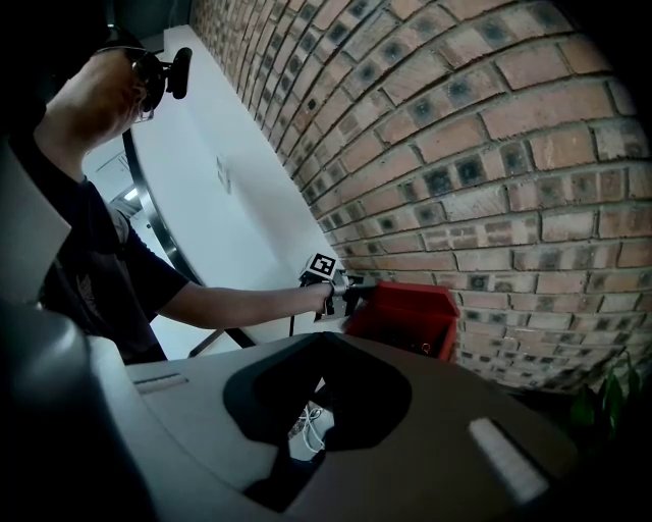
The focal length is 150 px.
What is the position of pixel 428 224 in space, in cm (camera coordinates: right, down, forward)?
(22.4, -7.3, 29.3)

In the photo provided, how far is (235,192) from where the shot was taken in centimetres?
53.4

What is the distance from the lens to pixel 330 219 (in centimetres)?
52.9

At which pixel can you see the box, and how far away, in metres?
[408, 318], 0.478 metres

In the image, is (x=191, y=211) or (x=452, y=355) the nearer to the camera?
(x=452, y=355)

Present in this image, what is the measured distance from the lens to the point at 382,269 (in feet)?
1.602

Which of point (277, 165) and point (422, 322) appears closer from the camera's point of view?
point (422, 322)

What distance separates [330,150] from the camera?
0.352 m

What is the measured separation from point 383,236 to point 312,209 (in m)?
0.293

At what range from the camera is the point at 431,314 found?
1.311 ft

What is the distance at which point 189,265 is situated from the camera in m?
0.505

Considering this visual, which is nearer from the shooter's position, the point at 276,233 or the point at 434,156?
the point at 434,156

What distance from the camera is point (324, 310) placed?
343mm

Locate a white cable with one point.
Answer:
(306,428)

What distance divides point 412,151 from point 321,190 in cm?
29.7

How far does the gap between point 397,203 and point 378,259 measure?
0.202 metres

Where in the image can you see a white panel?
(220, 173)

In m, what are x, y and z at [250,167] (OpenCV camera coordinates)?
(-0.289, -0.352, 0.515)

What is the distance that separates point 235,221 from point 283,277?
33.7 cm

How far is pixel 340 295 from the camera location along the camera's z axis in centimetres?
35.3
